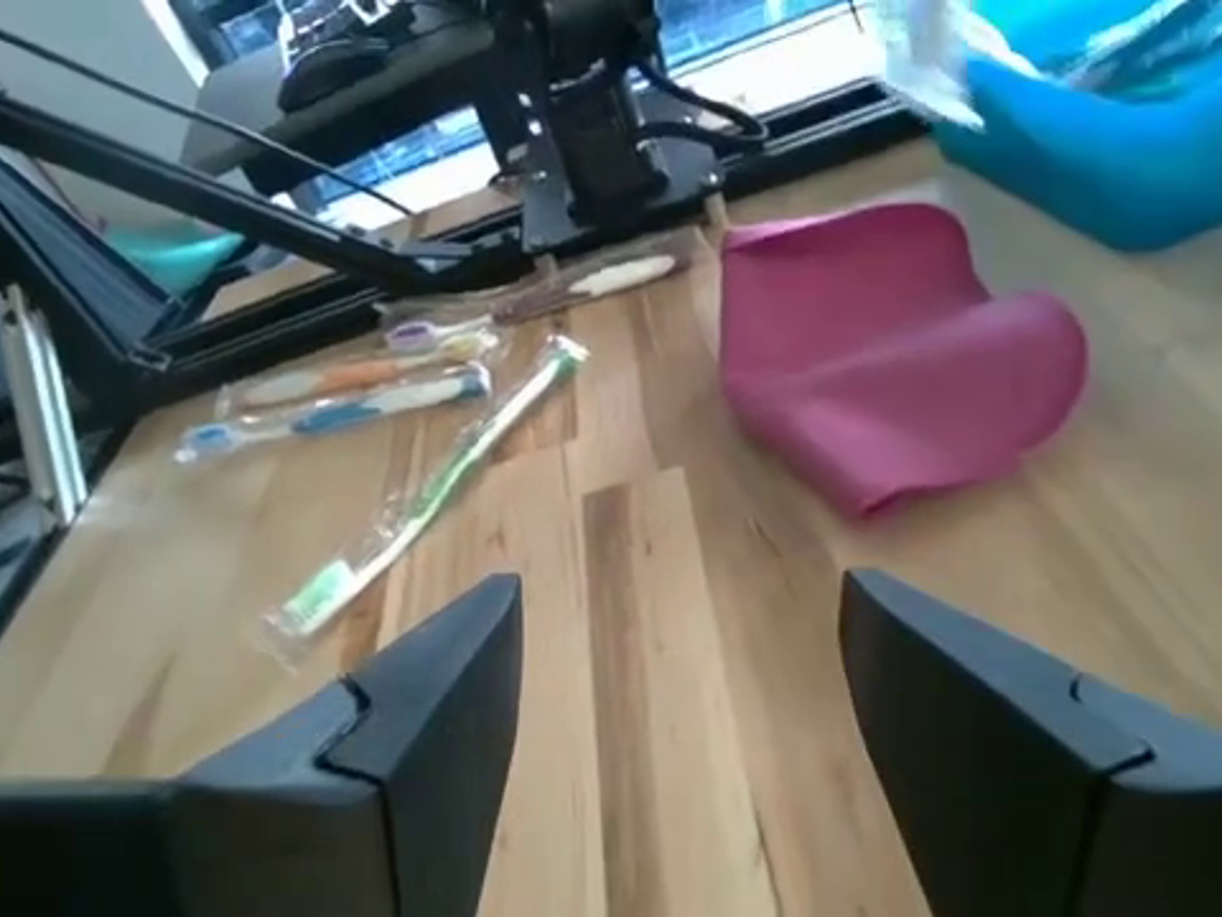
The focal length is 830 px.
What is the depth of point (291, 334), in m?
0.533
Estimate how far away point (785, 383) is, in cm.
32.1
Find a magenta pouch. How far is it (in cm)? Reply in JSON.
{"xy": [894, 347], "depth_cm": 31.0}
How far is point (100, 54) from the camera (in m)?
2.897
